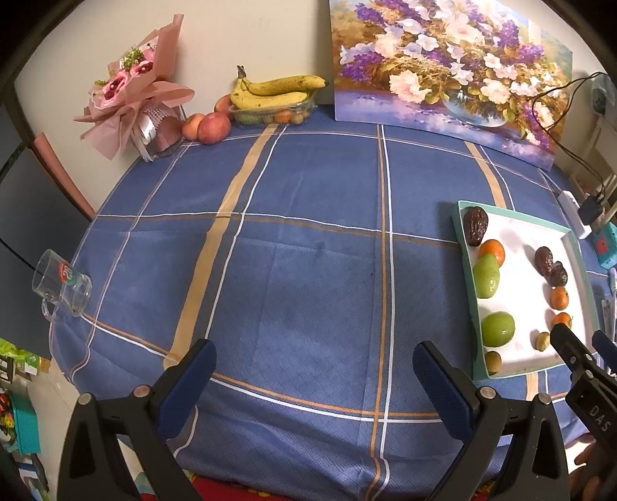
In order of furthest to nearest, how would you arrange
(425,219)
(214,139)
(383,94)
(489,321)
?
(214,139)
(383,94)
(425,219)
(489,321)

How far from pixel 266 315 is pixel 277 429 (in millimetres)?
120

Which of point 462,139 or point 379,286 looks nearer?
point 379,286

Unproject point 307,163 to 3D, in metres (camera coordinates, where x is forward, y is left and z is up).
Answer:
(0.358, 0.007, 0.175)

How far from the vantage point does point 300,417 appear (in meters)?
0.196

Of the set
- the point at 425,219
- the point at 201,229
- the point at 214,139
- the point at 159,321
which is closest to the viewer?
the point at 159,321

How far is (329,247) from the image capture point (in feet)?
0.923

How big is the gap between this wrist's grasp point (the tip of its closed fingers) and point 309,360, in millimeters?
108

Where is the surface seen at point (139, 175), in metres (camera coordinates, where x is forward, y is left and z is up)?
(0.429, 0.420, 0.233)

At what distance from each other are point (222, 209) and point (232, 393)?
253mm

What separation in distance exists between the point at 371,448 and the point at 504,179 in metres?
0.490

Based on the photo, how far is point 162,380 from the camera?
6.8 centimetres

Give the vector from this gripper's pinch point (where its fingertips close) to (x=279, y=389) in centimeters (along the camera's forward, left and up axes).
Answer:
(8.1, 3.1, -8.2)

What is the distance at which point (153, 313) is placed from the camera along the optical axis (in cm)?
25.9

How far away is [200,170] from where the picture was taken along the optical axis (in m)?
0.388

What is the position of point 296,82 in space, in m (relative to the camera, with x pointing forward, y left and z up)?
(0.373, 0.031, 0.387)

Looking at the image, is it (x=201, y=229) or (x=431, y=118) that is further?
(x=431, y=118)

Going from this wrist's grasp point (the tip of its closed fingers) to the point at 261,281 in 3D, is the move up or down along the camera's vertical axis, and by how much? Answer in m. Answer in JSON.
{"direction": "up", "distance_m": 0.023}

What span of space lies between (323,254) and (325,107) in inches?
16.63

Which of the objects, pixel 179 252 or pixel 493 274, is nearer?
pixel 493 274

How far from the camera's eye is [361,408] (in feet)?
0.642

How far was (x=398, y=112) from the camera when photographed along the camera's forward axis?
0.384 m

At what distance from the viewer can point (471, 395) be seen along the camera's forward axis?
0.060 meters

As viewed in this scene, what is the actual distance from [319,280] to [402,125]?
0.391 metres

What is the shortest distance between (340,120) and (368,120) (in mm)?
59

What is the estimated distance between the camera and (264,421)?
0.195m

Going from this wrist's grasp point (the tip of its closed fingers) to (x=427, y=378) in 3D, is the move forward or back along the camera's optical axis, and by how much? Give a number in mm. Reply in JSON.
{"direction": "back", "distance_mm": 43}
